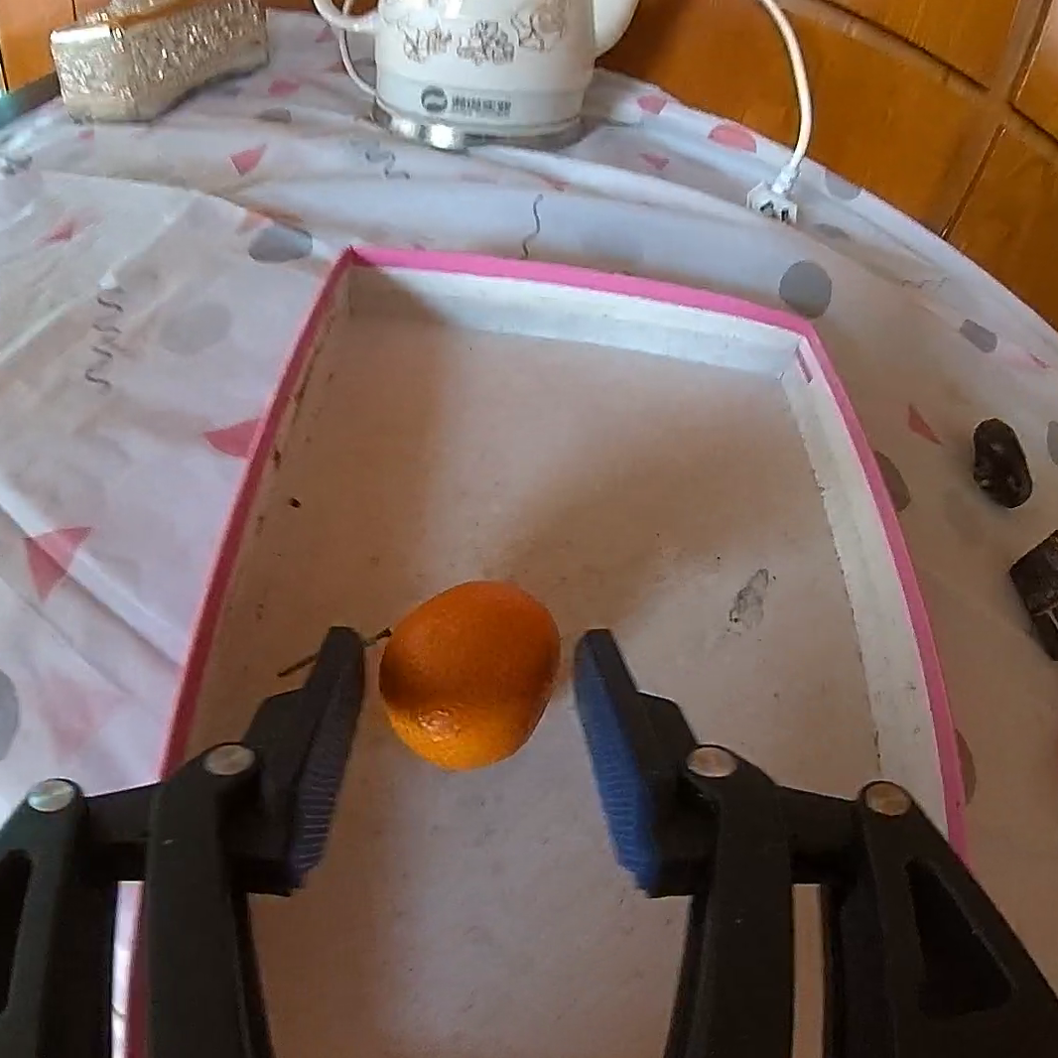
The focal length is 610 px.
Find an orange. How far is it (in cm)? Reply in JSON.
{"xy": [468, 667], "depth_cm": 10.5}
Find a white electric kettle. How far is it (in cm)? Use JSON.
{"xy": [490, 22], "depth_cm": 27.3}
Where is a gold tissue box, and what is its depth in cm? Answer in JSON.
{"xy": [160, 40], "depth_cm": 32.8}
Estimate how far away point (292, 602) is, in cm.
15.1
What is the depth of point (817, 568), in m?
0.173
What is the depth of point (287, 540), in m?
0.162
